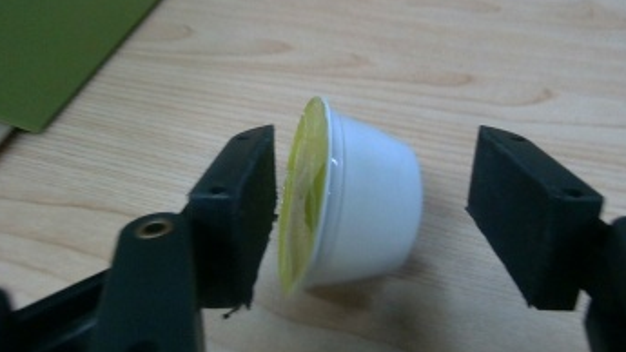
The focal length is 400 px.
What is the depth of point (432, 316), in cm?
11.2
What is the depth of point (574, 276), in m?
0.07
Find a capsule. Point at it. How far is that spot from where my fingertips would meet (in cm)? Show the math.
Where the fingertips would meet: pixel (366, 162), depth ≈ 11.2 cm
Capsule: pixel (356, 198), depth ≈ 9.4 cm
Ahead = object depth − fingertip depth = 9.4 − 11.2 = -1.8 cm
Right of the fingertips ≈ -0.4 cm
Down from the fingertips ≈ 0.8 cm
Distance = √(ahead² + right² + down²) = √((-1.8)² + (-0.4)² + 0.8²) = 2.0 cm
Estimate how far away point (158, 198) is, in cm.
13.6
